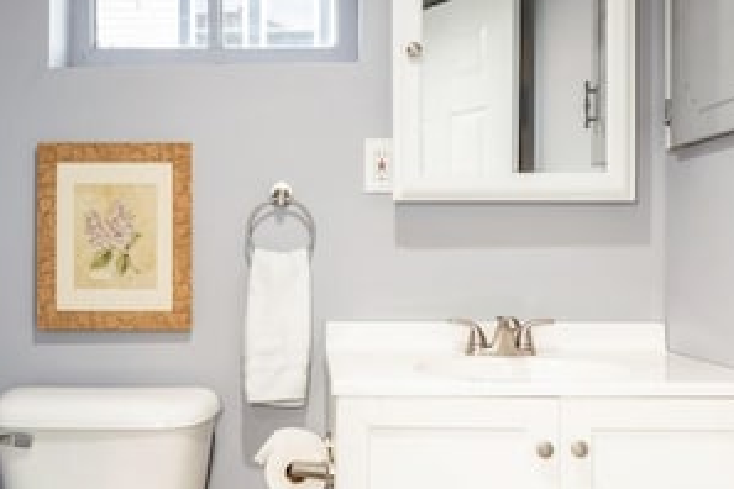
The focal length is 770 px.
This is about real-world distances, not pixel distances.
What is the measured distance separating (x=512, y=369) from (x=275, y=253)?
0.60 metres

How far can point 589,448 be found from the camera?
1429 mm

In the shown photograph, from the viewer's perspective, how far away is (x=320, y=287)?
1.86 meters

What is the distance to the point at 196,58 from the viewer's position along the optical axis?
1.97m

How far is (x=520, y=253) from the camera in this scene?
1.90 m

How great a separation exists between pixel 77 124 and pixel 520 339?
1172 mm

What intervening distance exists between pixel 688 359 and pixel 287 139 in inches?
40.5

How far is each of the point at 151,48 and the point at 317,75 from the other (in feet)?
1.57

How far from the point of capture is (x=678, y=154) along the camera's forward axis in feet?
6.11

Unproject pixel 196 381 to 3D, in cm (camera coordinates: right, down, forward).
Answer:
(-42, 34, 184)

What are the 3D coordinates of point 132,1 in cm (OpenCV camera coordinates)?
(-63, -65, 199)

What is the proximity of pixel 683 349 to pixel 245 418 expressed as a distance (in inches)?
40.2

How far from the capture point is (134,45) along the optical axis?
6.52 ft

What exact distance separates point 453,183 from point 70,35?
1.06m

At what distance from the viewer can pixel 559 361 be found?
5.95 ft

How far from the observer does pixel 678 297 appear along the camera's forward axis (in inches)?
73.2

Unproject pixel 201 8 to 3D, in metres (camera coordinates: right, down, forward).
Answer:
(-0.44, -0.62, 2.00)

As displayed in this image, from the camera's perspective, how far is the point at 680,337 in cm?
185
